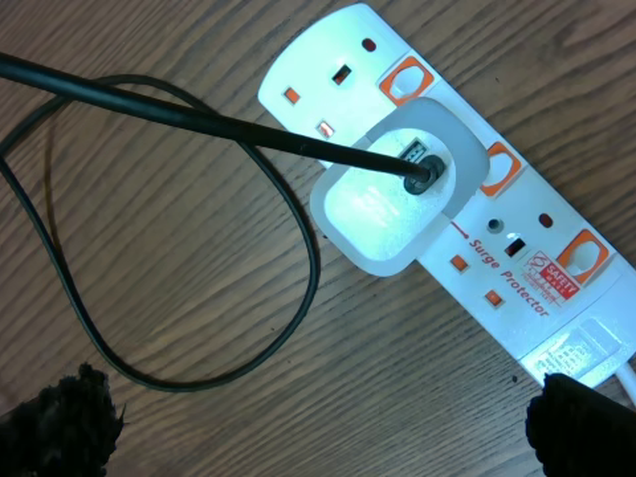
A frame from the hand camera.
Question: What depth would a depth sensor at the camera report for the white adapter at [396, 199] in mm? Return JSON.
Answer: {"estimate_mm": 164}

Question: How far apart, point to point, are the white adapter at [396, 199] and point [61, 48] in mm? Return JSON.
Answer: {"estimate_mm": 223}

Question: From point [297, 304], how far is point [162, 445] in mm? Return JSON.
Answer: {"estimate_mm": 137}

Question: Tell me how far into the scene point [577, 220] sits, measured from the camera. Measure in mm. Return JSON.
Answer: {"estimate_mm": 186}

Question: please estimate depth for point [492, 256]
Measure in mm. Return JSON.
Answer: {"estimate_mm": 191}

